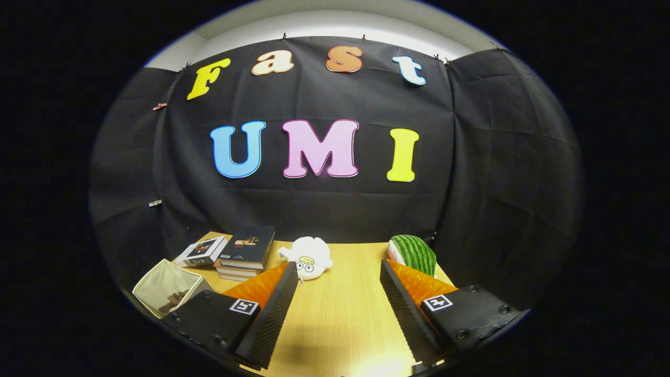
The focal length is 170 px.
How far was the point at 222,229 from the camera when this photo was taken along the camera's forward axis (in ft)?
2.72

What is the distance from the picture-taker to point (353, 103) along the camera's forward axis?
72.7 cm

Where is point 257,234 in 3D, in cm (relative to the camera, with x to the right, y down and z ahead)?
(-33.2, 18.2, 62.4)

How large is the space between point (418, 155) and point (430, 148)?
96 mm

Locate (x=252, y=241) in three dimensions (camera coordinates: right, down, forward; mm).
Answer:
(-327, 199, 561)

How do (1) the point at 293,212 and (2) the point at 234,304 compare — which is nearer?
(2) the point at 234,304

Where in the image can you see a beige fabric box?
[167, 292]

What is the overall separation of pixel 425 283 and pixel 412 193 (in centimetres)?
88.2

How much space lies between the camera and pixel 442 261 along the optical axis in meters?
0.90

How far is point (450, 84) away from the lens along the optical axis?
0.71 meters

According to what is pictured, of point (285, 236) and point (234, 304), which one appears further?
point (285, 236)

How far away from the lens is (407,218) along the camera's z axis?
0.95 m

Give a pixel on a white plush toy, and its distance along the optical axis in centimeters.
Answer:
(310, 257), 53.2 centimeters

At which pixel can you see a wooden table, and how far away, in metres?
(345, 314), 0.366 metres

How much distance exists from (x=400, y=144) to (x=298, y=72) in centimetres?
69.3

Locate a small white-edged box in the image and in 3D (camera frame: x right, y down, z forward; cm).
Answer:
(201, 252), at (-53.9, 25.4, 46.9)

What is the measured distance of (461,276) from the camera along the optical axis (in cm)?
72.0

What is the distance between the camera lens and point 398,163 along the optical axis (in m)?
0.84

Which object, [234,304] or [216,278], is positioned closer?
[234,304]

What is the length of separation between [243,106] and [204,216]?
75.5 cm

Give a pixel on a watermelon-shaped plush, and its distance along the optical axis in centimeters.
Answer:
(414, 254), 47.2 centimeters

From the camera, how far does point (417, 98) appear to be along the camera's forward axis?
2.430 ft
